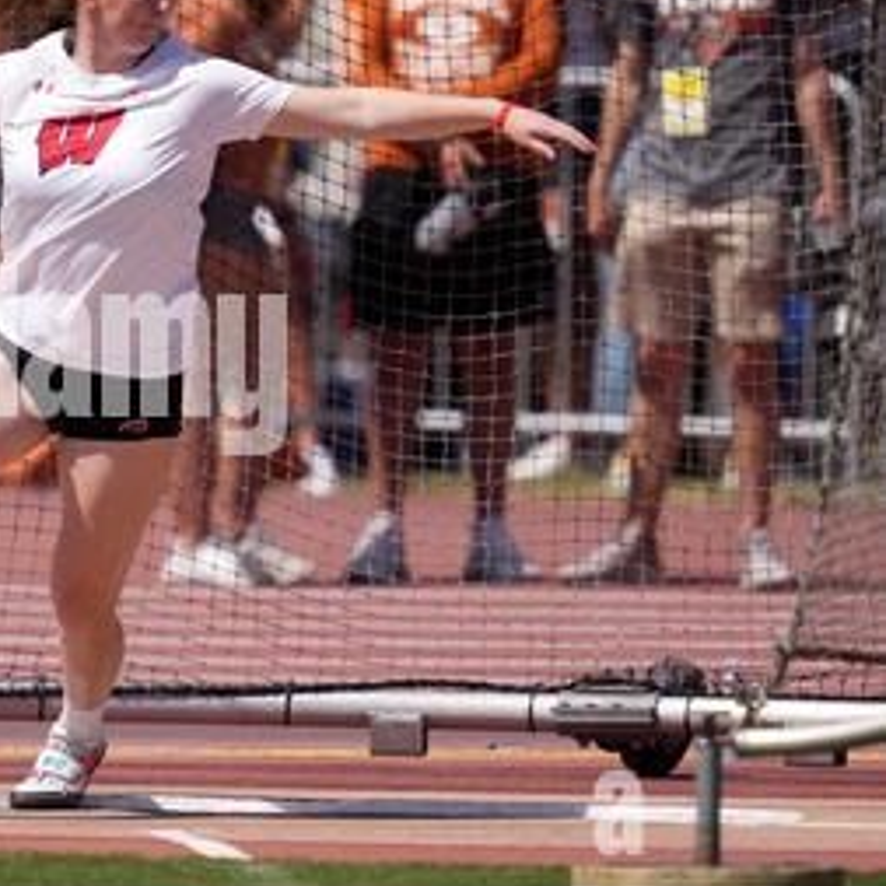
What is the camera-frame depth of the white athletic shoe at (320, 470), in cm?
1743.8
